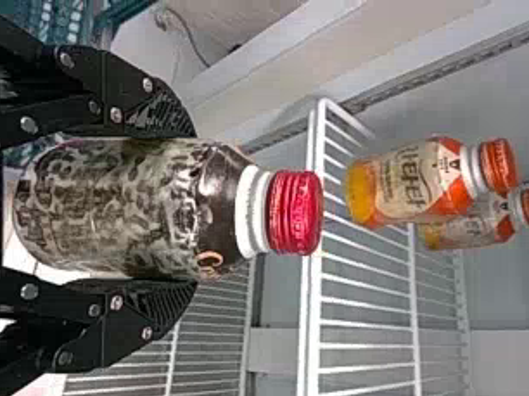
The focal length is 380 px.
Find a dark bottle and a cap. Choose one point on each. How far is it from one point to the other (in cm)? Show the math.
Dark bottle: at (139, 208), depth ≈ 15.0 cm
Cap: at (498, 165), depth ≈ 26.6 cm
Difference in the image plane ≈ 20.3 cm
Depth difference = 26.6 − 15.0 = 11.6 cm
Straight-line distance = √(difference in the image plane² + depth difference²) = √(20.3² + 11.6²) = 23.4 cm
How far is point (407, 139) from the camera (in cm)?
41.3
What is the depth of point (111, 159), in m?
0.161
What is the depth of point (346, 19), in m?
0.264
